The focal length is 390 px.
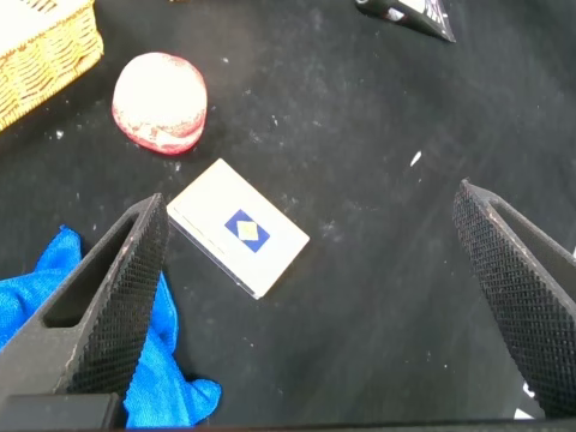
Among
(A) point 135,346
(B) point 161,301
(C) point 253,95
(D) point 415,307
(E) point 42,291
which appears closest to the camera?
(A) point 135,346

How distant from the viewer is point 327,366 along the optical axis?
29.5 centimetres

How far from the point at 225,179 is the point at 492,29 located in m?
0.427

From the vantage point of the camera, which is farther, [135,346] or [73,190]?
[73,190]

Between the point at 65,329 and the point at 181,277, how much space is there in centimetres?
22.0

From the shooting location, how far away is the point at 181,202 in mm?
287

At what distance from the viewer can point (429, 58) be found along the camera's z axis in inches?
17.63

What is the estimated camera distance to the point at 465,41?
0.477 metres

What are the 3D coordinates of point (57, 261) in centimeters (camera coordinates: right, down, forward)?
(-15.0, 2.9, 24.8)

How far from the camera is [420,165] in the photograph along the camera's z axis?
0.392m

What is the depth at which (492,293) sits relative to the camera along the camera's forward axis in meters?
0.102

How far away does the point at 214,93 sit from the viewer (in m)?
0.346

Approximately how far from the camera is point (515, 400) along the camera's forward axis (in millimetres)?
339

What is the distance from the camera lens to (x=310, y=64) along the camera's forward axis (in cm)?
39.3

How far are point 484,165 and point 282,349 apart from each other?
0.963ft

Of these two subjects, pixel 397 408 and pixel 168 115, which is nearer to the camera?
pixel 168 115

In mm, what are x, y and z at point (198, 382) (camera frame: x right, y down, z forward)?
(-60, 112, 260)

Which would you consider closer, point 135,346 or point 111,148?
point 135,346

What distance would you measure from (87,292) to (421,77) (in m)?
0.437

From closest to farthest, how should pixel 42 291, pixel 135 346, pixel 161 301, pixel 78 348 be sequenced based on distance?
pixel 78 348 → pixel 135 346 → pixel 42 291 → pixel 161 301

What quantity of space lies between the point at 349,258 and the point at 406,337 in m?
0.080

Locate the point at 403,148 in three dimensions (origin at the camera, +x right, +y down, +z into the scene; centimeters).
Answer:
(11.7, -6.8, 39.3)

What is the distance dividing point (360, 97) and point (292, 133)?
93 millimetres
